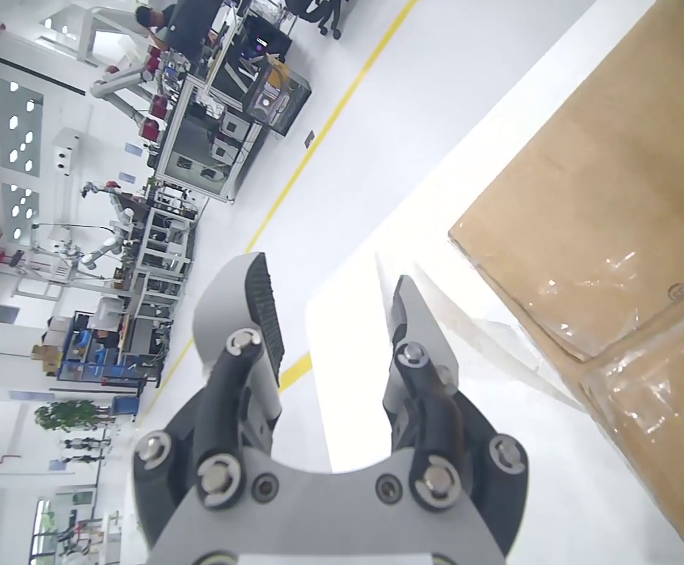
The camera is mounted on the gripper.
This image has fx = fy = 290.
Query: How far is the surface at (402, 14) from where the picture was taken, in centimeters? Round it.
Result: 167 centimeters
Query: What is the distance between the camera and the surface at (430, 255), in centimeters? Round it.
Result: 43 centimeters
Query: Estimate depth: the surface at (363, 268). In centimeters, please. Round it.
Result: 54 centimeters
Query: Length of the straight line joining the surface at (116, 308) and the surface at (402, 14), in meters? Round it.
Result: 5.18 meters
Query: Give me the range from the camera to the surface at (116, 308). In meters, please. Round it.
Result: 4.37 meters
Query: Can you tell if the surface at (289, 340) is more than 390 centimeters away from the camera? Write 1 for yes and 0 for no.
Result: 0
